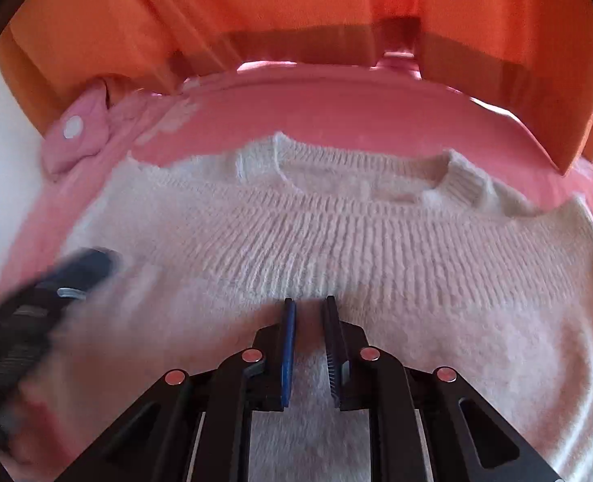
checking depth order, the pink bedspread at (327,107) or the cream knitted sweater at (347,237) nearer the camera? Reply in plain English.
Of the pink bedspread at (327,107) and the cream knitted sweater at (347,237), nearest the camera position is the cream knitted sweater.
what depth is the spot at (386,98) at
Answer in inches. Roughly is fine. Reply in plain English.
Along the camera's viewing axis, the spot at (386,98) is 9in out.
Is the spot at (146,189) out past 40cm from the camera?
no
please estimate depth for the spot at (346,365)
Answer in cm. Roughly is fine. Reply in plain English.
The spot at (346,365) appears at a camera distance of 7cm.
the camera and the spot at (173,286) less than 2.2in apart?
no
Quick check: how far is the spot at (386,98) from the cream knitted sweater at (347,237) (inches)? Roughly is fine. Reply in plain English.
A string stretched from the spot at (386,98) to the cream knitted sweater at (347,237) would measure 8in.
